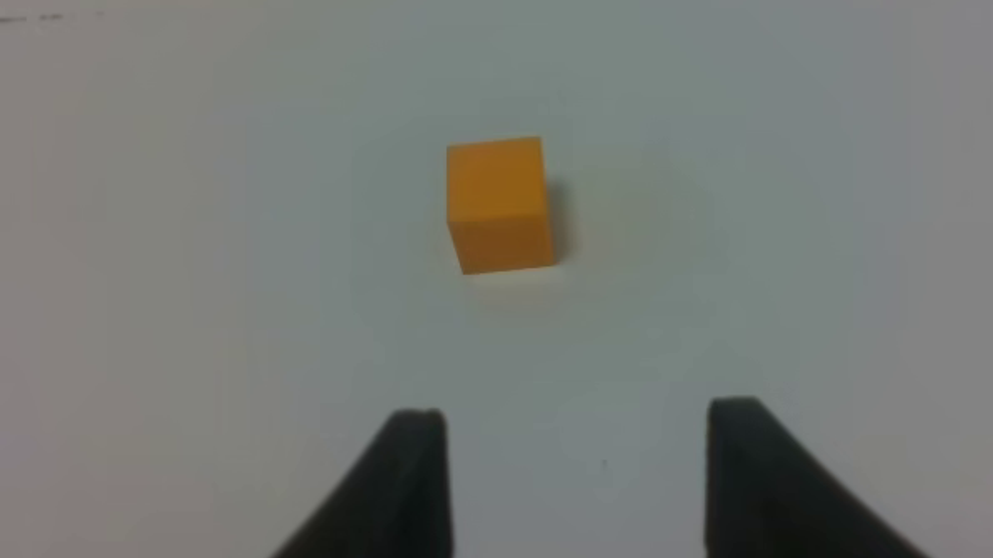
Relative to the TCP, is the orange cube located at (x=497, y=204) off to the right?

No

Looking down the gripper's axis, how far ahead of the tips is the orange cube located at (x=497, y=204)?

Something like 0.261 m.

